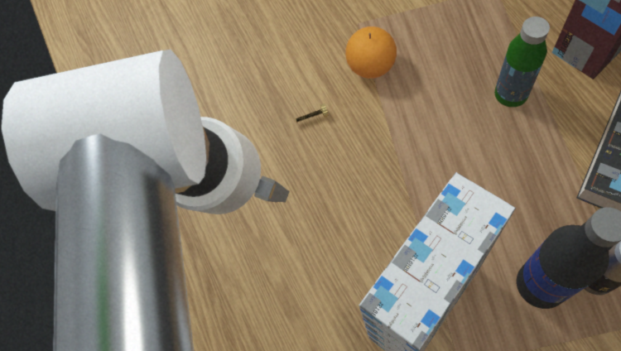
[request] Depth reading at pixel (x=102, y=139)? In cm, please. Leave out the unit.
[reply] 28.9
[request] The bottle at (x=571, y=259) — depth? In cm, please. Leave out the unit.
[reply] 51.6
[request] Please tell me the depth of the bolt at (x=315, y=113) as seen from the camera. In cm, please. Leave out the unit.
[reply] 79.6
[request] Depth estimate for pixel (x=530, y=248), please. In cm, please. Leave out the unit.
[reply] 69.0
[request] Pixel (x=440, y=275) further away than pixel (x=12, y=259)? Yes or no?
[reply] no
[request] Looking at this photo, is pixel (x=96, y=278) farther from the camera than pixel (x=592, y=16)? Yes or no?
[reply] no
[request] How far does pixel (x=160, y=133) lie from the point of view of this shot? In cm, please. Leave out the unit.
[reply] 29.0
